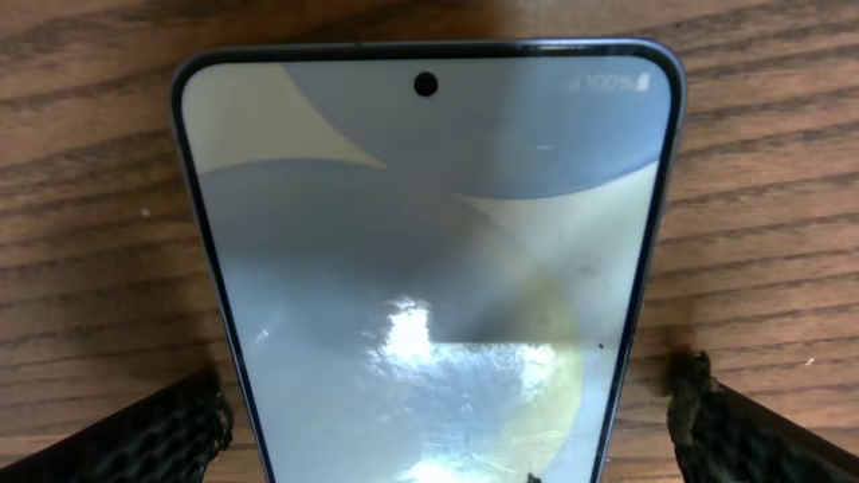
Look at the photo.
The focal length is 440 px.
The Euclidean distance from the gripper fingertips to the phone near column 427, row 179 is 0.05 m.
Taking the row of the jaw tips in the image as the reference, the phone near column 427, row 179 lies above it.
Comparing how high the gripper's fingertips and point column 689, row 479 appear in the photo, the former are higher.
